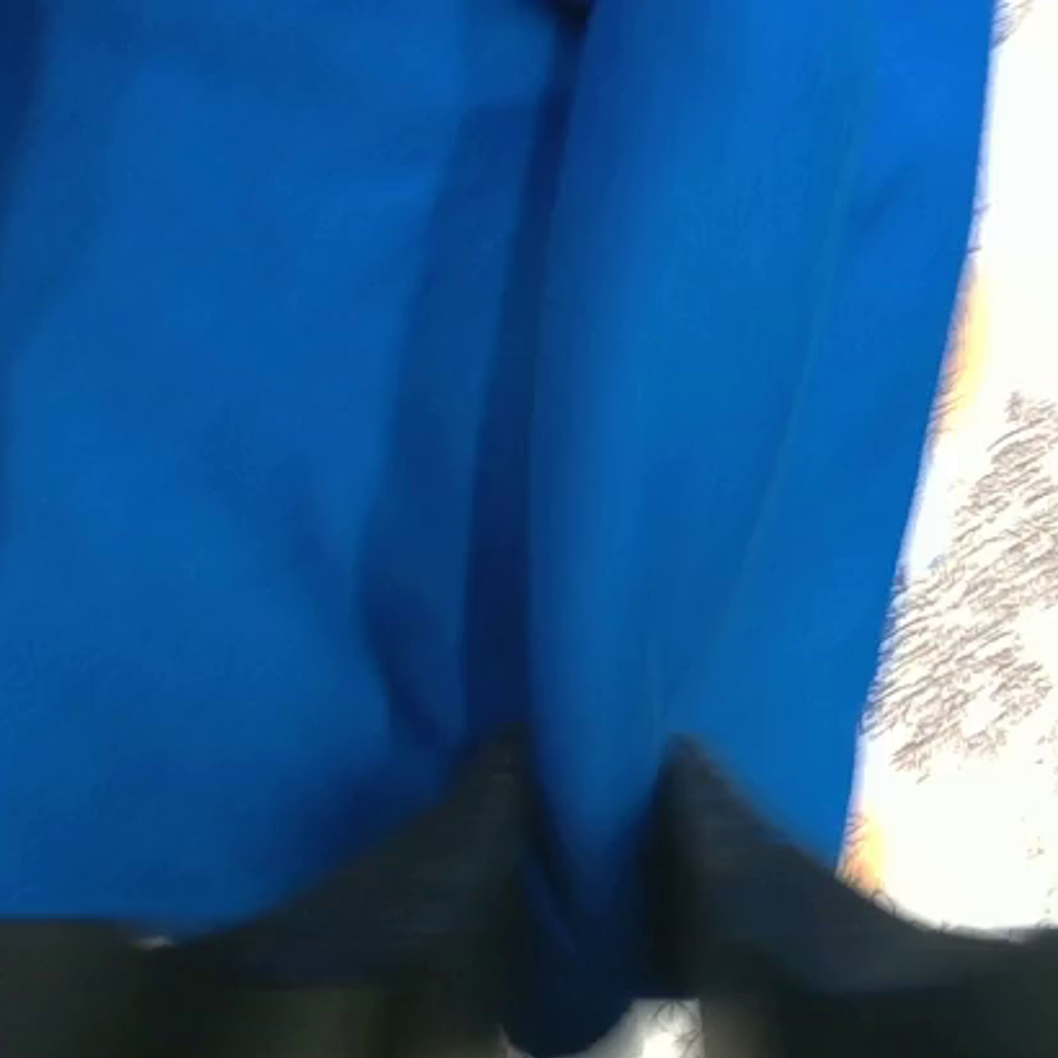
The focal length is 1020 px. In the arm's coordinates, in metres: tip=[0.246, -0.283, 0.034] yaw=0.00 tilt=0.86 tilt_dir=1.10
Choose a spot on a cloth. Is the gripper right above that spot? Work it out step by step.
Cloth: pixel (326, 393)
Going straight down, the gripper lands at: (562, 733)
Offset right in the image ~ -0.036 m
Offset up in the image ~ 0.051 m
Image right, in the arm's axes = (cos(yaw), sin(yaw)) = (cos(0.00), sin(0.00)) = (1.000, 0.000)
Image up, in the arm's axes = (-sin(yaw), cos(yaw)) = (0.000, 1.000)
Move = offset right * image right + offset up * image up = -0.036 * (1.000, 0.000) + 0.051 * (0.000, 1.000) = (-0.036, 0.051) m
Goal = tip + move = (0.246, -0.283) + (-0.036, 0.051) = (0.210, -0.232) m
Distance to move = sqrt((-0.036)**2 + 0.051**2) = 0.062 m
Lined up (within 0.02 m)? 0.062 >= 0.02, so no
